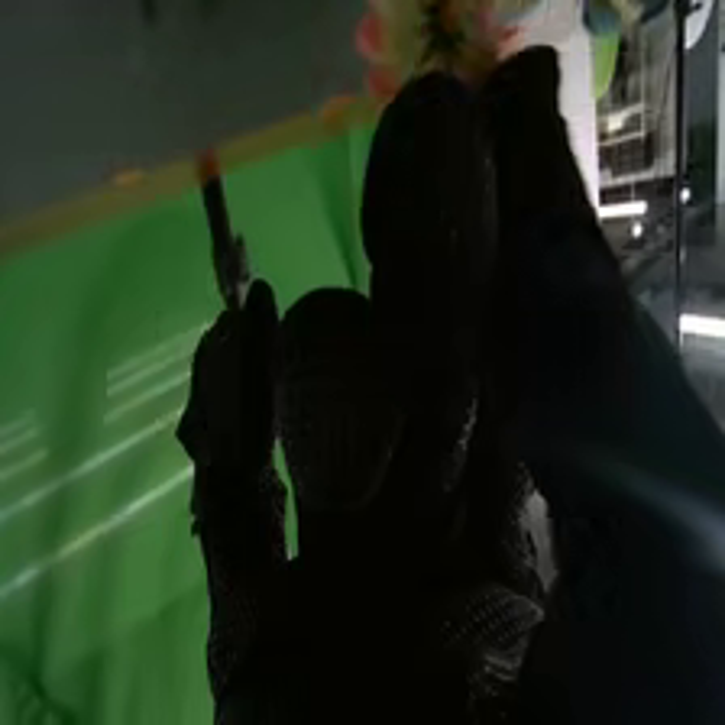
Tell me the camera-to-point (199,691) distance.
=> 127.6 centimetres
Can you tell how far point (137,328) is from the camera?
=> 114.4 centimetres
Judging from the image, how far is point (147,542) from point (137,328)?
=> 39.7 centimetres
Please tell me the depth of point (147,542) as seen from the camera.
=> 119.6 centimetres
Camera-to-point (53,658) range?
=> 112.0 centimetres
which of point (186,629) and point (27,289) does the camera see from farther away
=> Point (186,629)
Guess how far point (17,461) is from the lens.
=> 105.0 centimetres
